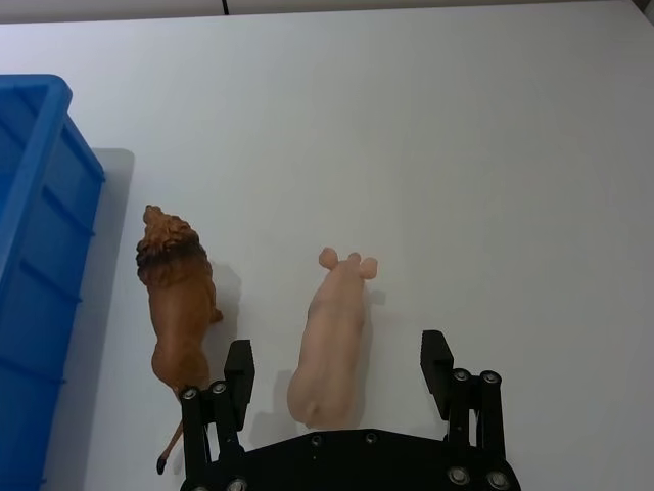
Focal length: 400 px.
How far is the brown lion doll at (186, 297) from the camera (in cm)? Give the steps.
Actual size ≈ 3.1 cm
Opposite edges: (149, 303), (215, 294)
Apparent size = √((215 - 149)² + (303 - 294)²) = 67 px
Depth = focal length × actual size / apparent size = 400 × 3.1 / 67 = 18.5 cm
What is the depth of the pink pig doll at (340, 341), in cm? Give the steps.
Actual size ≈ 3.0 cm
Opposite edges: (303, 334), (362, 346)
Apparent size = √((362 - 303)² + (346 - 334)²) = 60 px
Depth = focal length × actual size / apparent size = 400 × 3.0 / 60 = 20.0 cm
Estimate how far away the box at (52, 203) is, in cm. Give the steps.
Actual size ≈ 19.5 cm
Opposite edges: (52, 75), (52, 422)
Apparent size = 422 - 75 = 347 px
Depth = focal length × actual size / apparent size = 400 × 19.5 / 347 = 22.5 cm
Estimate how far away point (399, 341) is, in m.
0.231
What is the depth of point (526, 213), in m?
0.275
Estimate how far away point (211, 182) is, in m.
0.288
